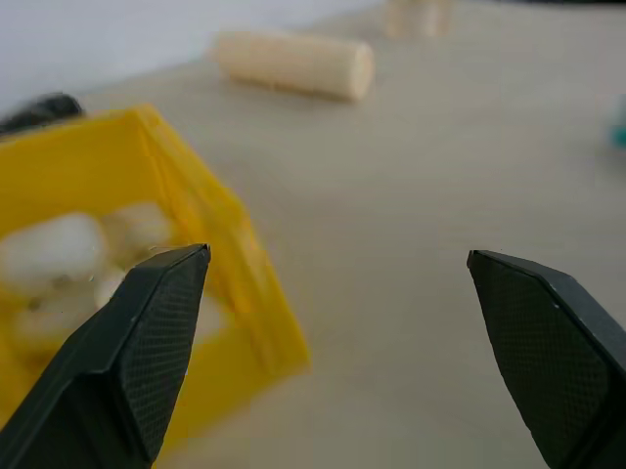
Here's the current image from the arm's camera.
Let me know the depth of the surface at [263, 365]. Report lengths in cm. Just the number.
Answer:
15
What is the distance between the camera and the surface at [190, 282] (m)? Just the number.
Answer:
0.09
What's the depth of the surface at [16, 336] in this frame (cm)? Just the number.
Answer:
19
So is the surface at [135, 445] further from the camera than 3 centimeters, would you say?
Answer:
yes
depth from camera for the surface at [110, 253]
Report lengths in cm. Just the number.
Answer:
23
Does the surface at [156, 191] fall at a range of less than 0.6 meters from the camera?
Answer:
yes
